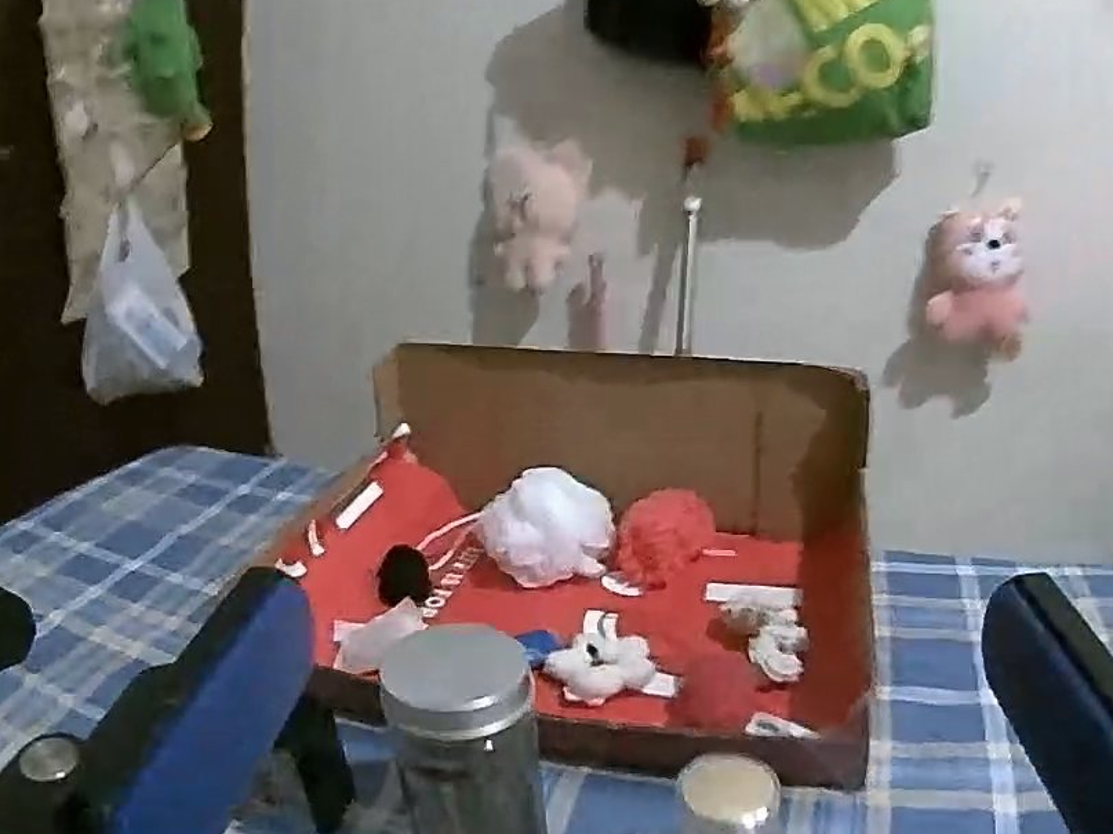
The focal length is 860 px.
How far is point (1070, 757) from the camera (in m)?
0.079
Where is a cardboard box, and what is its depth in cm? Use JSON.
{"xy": [768, 440], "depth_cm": 60.3}
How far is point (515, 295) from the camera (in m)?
1.562
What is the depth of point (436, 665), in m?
0.292
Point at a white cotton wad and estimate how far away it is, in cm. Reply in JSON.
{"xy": [546, 528], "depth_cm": 54.7}
